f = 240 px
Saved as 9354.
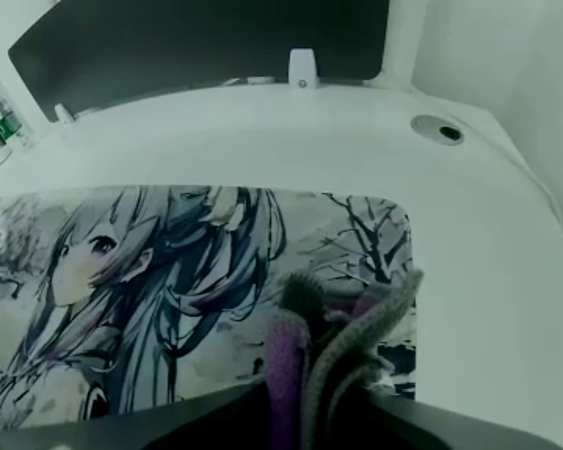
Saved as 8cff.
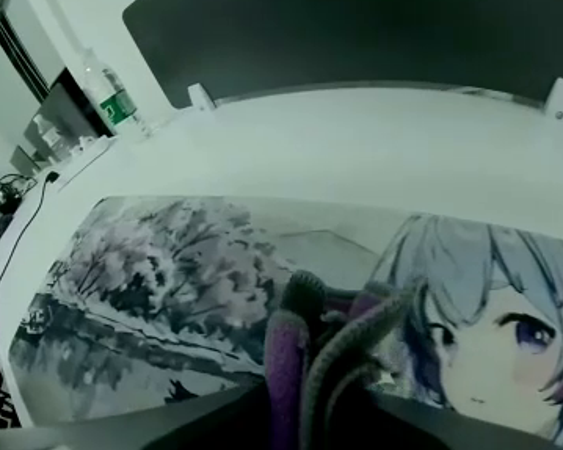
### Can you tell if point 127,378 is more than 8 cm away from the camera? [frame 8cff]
yep

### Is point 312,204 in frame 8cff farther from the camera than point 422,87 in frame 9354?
nope

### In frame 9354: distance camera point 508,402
~7.6 cm

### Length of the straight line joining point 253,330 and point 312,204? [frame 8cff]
~11.0 cm

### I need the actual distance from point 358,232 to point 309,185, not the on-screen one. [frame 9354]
~6.2 cm

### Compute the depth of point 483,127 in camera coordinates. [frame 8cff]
~21.1 cm

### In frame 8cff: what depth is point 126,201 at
~32.1 cm

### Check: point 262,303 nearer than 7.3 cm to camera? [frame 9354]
nope

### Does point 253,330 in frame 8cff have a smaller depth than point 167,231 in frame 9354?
yep

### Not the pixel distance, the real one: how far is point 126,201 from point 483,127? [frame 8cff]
~46.8 cm

